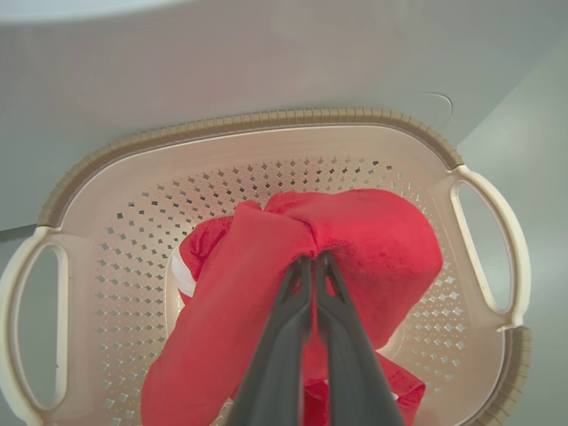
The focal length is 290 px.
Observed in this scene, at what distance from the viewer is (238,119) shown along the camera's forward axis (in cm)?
21.7

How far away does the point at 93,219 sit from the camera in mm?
211

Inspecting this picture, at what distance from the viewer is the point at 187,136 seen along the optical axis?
223 millimetres

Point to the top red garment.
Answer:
(368, 236)

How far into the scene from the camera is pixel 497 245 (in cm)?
37.0

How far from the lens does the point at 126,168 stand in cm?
21.8

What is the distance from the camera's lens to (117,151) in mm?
216

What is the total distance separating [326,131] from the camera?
22.0 cm

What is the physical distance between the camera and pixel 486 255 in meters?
0.361

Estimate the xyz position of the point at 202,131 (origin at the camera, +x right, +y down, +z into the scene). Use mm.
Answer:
(-59, -60, 221)
